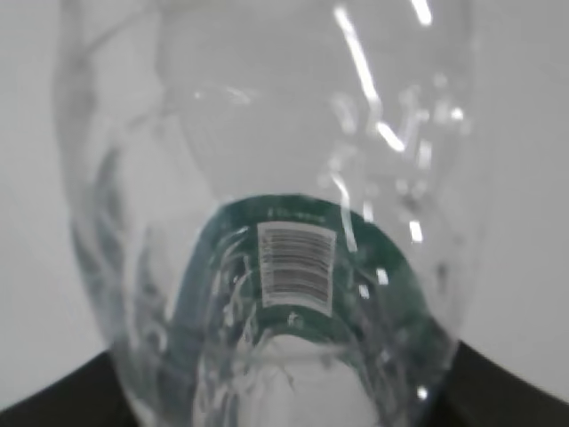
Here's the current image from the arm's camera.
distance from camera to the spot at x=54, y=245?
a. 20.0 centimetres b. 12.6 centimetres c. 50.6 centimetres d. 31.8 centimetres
d

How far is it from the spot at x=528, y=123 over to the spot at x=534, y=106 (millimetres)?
11 millimetres

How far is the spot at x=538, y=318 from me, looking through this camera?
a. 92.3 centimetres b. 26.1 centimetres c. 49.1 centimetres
b

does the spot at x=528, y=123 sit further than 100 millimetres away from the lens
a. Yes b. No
a

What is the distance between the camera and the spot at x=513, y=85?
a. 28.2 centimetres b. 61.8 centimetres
a

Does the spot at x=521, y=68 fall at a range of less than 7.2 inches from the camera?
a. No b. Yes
a

